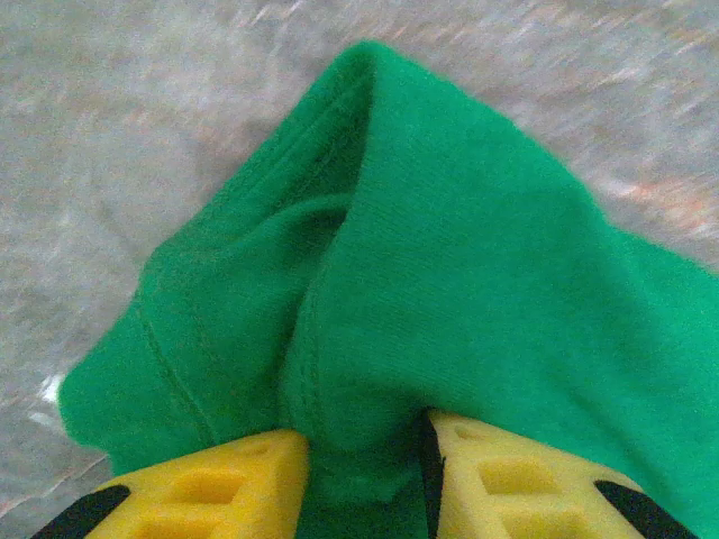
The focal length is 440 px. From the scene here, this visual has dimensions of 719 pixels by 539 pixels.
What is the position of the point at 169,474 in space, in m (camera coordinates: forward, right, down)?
(0.070, -0.029, 0.033)

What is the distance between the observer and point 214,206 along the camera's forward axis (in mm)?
81

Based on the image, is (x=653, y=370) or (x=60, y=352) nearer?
(x=60, y=352)

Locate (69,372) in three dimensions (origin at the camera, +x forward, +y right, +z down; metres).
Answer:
(0.083, -0.054, 0.019)

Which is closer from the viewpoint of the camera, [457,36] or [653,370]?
[457,36]

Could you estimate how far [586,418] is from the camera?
0.105 m

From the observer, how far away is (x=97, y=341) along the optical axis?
0.083 meters

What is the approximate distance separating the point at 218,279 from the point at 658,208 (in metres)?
0.096

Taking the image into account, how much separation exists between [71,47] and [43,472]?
0.079 meters

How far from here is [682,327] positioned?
0.342ft

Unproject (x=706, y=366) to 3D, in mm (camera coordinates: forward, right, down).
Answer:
(106, 86, 23)

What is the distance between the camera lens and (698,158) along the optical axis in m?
0.097

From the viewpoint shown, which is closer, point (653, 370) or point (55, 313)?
point (55, 313)

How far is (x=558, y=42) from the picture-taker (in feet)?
0.284

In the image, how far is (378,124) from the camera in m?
0.081

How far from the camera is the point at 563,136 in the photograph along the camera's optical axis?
0.091 m

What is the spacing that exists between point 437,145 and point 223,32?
0.044 m

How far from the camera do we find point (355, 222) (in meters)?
0.084

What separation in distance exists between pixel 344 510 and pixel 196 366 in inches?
1.82

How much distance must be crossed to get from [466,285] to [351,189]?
0.106ft

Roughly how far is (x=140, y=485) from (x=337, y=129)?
0.068 m
